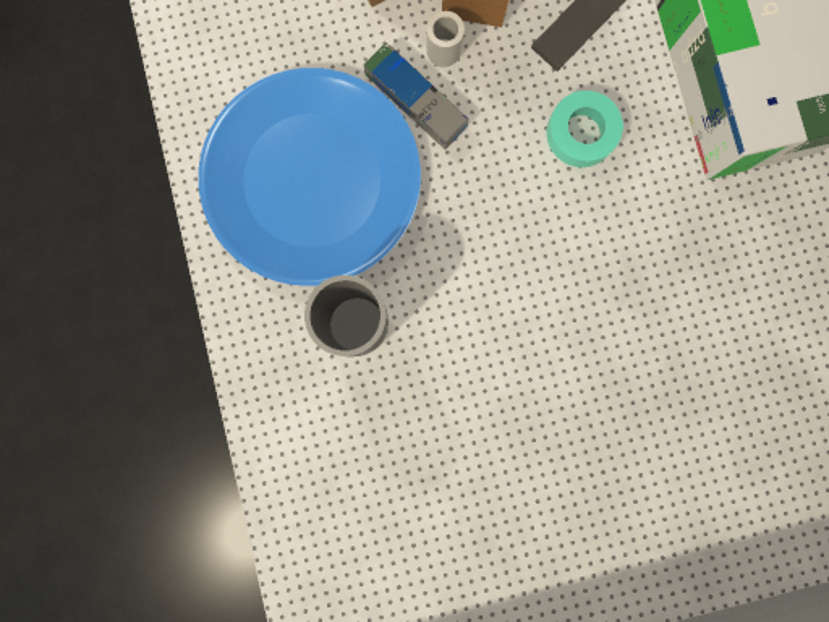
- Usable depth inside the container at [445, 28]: 4 cm
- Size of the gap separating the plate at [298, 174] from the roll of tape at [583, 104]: 11 cm
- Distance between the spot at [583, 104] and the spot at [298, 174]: 25 cm
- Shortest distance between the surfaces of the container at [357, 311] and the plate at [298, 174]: 1 cm
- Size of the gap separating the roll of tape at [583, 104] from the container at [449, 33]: 10 cm
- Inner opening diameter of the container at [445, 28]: 2 cm
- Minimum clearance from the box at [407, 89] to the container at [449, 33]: 2 cm
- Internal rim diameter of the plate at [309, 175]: 18 cm
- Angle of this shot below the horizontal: 85 deg
